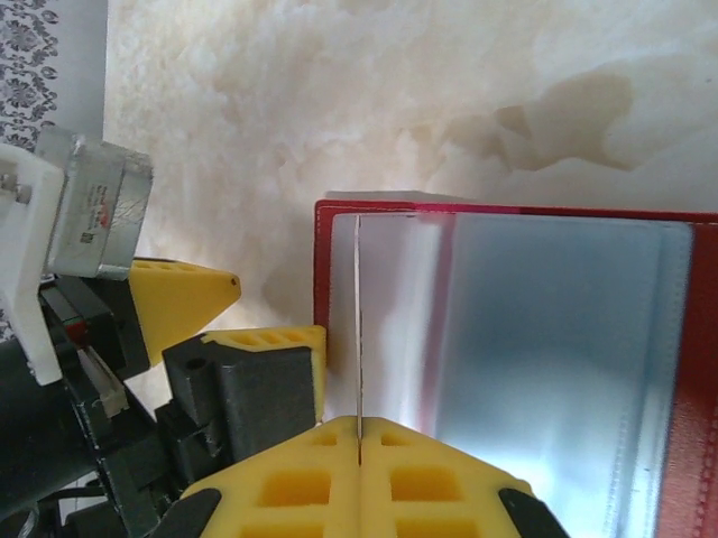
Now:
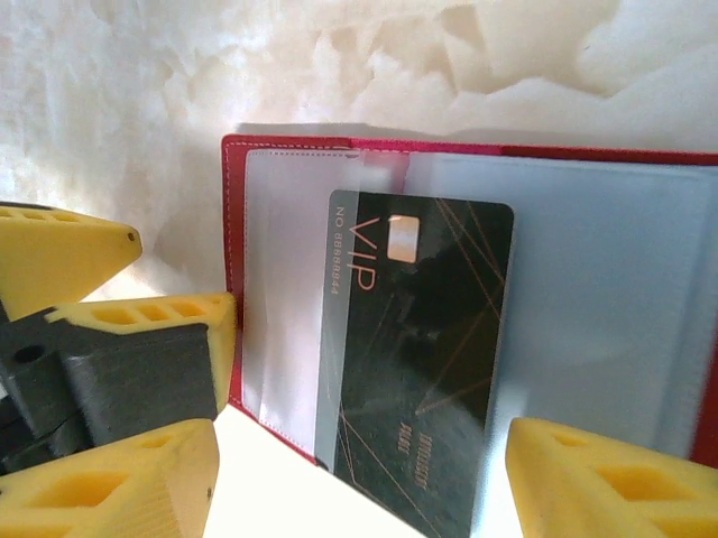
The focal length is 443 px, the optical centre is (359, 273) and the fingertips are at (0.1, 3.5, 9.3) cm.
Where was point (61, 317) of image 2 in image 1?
[211, 340]
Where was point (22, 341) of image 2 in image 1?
[190, 354]
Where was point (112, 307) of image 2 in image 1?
[241, 333]
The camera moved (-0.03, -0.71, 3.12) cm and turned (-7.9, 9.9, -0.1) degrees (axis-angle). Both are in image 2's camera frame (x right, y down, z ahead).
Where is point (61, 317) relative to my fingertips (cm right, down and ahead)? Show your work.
Match in image 1: (211, 340)
Lens distortion: small
Without the rotation = (211, 340) rotated by (7.9, -9.9, 0.1) degrees = (122, 281)
Disparity in x = 122 - 61 = 61 px
Pixels from centre = 122 - 359 = -237 px
Depth = (focal length * move right - pixels from centre * move ahead) / disparity = (443 * (-0.03) - (-237) * 3.12) / 61 = (-13.29 - (-739.44)) / 61 = 726.15 / 61 = 11.9 cm
Right of the camera = (x - centre x) * depth / focal length = (61 - 359) * 11.9 / 443 = -8.0 cm
Down from the camera = (y - centre y) * depth / focal length = (317 - 273) * 11.9 / 443 = 1.2 cm
Offset = (right, down, depth) - fingertips = (-8.0, 1.2, 11.9) - (0.1, 3.5, 9.3) = (-8.1, -2.3, 2.6) cm
Between the fingers? no
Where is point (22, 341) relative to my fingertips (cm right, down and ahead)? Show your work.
Match in image 1: (190, 354)
Lens distortion: small
Without the rotation = (190, 354) rotated by (7.9, -9.9, 0.1) degrees = (99, 296)
Disparity in x = 99 - 22 = 77 px
Pixels from centre = 99 - 359 = -260 px
Depth = (focal length * move right - pixels from centre * move ahead) / disparity = (443 * (-0.03) - (-260) * 3.12) / 77 = (-13.29 - (-811.2)) / 77 = 797.91 / 77 = 10.4 cm
Right of the camera = (x - centre x) * depth / focal length = (22 - 359) * 10.4 / 443 = -7.9 cm
Down from the camera = (y - centre y) * depth / focal length = (341 - 273) * 10.4 / 443 = 1.6 cm
Offset = (right, down, depth) - fingertips = (-7.9, 1.6, 10.4) - (0.1, 3.5, 9.3) = (-8.0, -1.9, 1.1) cm
Between the fingers? no
